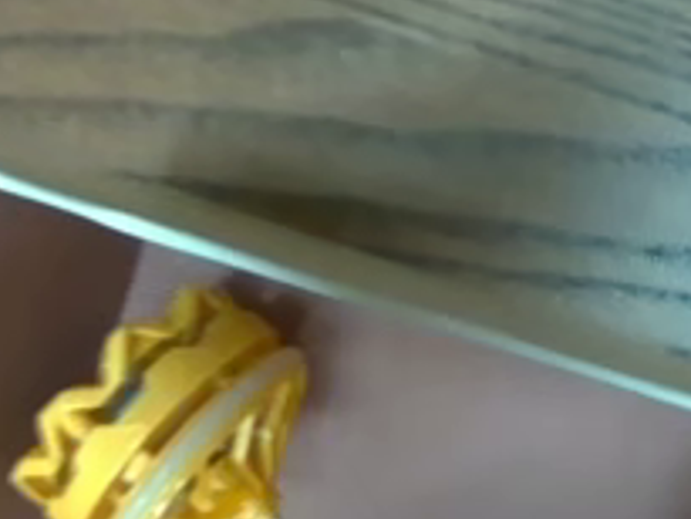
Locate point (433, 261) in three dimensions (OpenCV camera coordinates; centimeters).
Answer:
(1.8, 0.0, 21.8)

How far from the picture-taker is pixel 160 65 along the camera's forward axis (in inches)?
9.03

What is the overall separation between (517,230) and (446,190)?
16mm

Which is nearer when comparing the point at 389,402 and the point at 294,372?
the point at 294,372

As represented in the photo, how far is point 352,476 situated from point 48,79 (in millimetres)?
103

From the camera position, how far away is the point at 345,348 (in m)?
0.222

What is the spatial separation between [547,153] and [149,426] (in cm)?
9.3

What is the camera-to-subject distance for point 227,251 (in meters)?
0.143

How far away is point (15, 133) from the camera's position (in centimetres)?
23.5

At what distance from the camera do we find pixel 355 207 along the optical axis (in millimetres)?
221

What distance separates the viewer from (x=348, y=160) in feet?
0.727

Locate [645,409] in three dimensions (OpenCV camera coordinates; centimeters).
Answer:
(5.9, 3.0, 21.1)

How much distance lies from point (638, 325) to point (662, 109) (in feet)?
0.139

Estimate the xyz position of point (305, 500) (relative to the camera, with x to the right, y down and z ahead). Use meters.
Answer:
(-0.008, 0.049, 0.223)

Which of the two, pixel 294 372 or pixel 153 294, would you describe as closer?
pixel 294 372

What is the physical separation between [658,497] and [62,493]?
0.112 meters

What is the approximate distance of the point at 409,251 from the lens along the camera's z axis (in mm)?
219

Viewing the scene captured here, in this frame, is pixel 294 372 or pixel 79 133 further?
pixel 79 133

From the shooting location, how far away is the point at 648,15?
0.211 metres

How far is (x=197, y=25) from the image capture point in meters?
0.228

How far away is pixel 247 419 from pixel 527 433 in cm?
6.0
